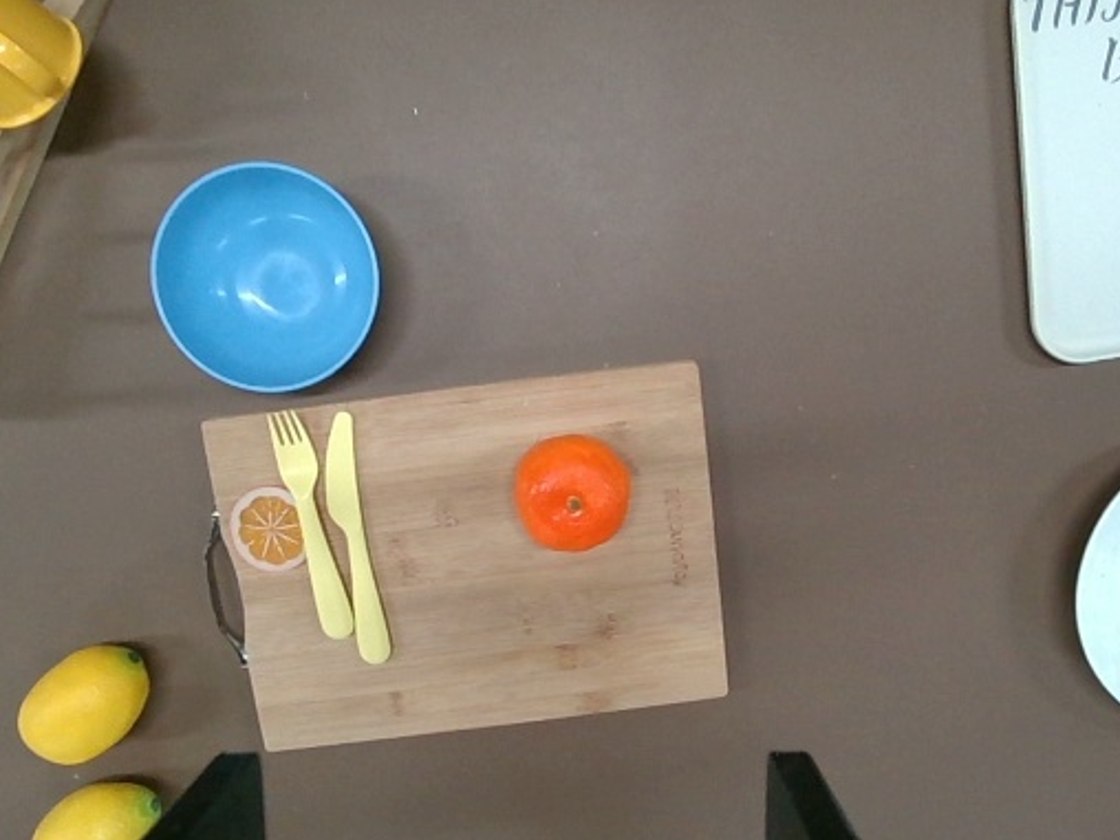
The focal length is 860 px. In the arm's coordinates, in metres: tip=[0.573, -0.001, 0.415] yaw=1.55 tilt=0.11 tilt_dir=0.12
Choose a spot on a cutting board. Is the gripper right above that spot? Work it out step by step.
Cutting board: at (512, 631)
Going straight down, the gripper lands at: (546, 422)
Offset right in the picture ≈ -0.027 m
Offset up in the picture ≈ -0.145 m
Picture right, in the arm's axes = (cos(yaw), sin(yaw)) = (cos(1.55), sin(1.55)) = (0.021, 1.000)
Picture up, in the arm's axes = (-sin(yaw), cos(yaw)) = (-1.000, 0.021)
Move = offset right × picture right + offset up × picture up = -0.027 × (0.021, 1.000) + (-0.145) × (-1.000, 0.021) = (0.144, -0.030) m
Target = tip + move = (0.573, -0.001) + (0.144, -0.030) = (0.717, -0.031) m
Distance to move = √(0.144² + (-0.030)²) = 0.147 m
Lined up (within 0.02 m)? 0.147 ≥ 0.02, so no
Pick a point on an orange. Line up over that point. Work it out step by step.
Orange: at (572, 477)
Going straight down, the gripper lands at: (546, 422)
Offset right in the picture ≈ 0.015 m
Offset up in the picture ≈ -0.024 m
Picture right, in the arm's axes = (cos(yaw), sin(yaw)) = (cos(1.55), sin(1.55)) = (0.021, 1.000)
Picture up, in the arm's axes = (-sin(yaw), cos(yaw)) = (-1.000, 0.021)
Move = offset right × picture right + offset up × picture up = 0.015 × (0.021, 1.000) + (-0.024) × (-1.000, 0.021) = (0.024, 0.014) m
Target = tip + move = (0.573, -0.001) + (0.024, 0.014) = (0.597, 0.013) m
Distance to move = √(0.024² + 0.014²) = 0.028 m
Lined up already (within 0.02 m)? 0.028 ≥ 0.02, so no
